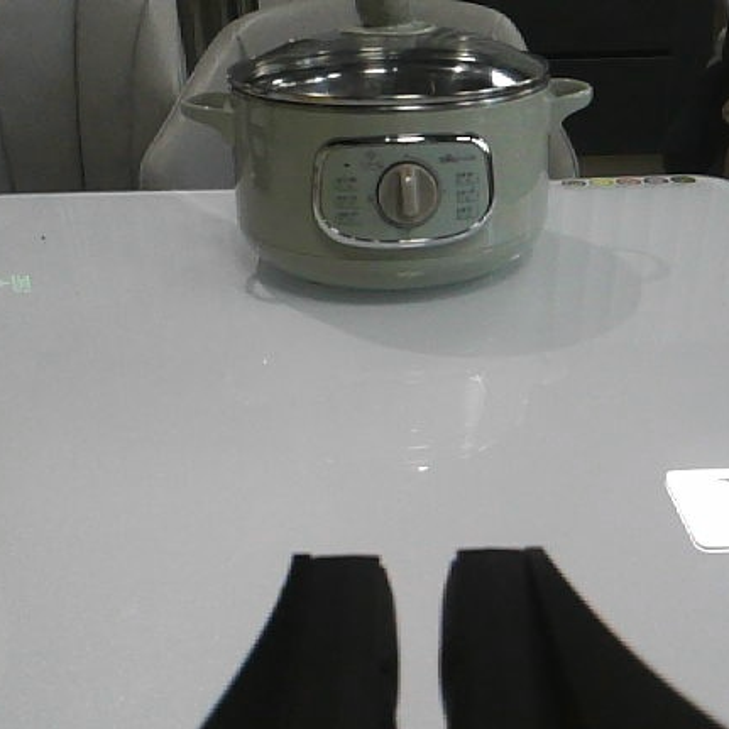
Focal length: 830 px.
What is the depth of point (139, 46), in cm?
134.2
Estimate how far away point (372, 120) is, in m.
0.531
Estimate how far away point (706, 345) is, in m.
0.541
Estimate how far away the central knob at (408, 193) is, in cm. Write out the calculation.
Physical span ~ 4.0 cm
Edge pixels: (408, 163), (408, 225)
Apparent span = 225 - 163 = 62 px
Distance = focal length * physical span / apparent span = 830 * 4.0 / 62 = 53.5 cm
